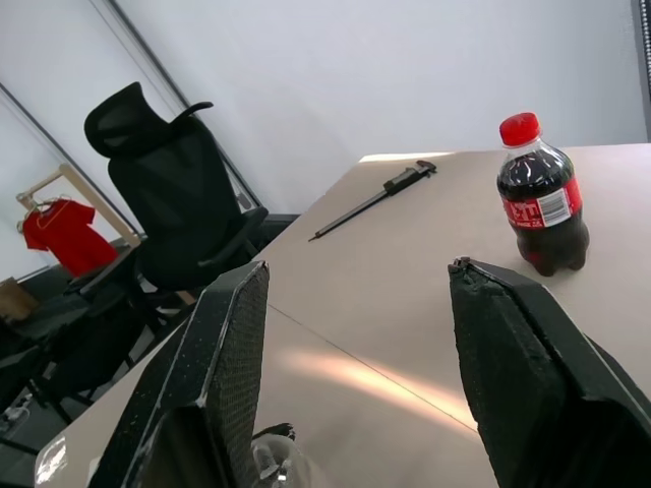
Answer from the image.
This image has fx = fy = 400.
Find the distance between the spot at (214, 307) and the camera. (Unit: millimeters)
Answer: Roughly 72 millimeters
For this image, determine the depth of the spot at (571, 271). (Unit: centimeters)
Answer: Roughly 36.0 centimeters
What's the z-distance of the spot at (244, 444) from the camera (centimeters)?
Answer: Roughly 7.0 centimeters
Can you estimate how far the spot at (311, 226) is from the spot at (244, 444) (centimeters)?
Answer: Roughly 64.5 centimeters
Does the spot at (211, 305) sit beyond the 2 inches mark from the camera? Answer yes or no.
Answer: Yes
